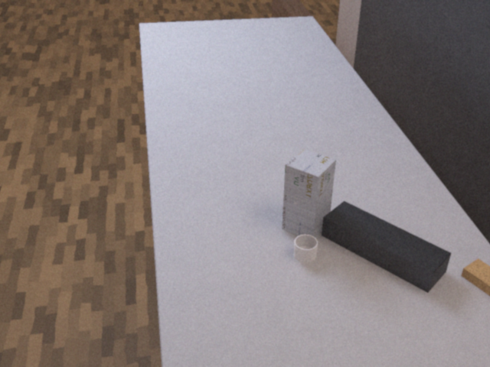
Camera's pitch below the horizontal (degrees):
35
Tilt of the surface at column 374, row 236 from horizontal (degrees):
0
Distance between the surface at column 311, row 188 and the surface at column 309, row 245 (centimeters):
11.0
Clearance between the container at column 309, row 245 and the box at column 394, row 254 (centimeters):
4.2
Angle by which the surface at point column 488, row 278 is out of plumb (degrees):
89
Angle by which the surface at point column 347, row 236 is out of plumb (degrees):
0
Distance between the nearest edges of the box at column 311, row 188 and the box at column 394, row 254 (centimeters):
0.5
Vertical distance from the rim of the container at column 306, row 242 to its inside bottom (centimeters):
2.6
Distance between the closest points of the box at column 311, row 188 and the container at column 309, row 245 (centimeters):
1.9
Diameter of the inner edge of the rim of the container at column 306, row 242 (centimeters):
3.8
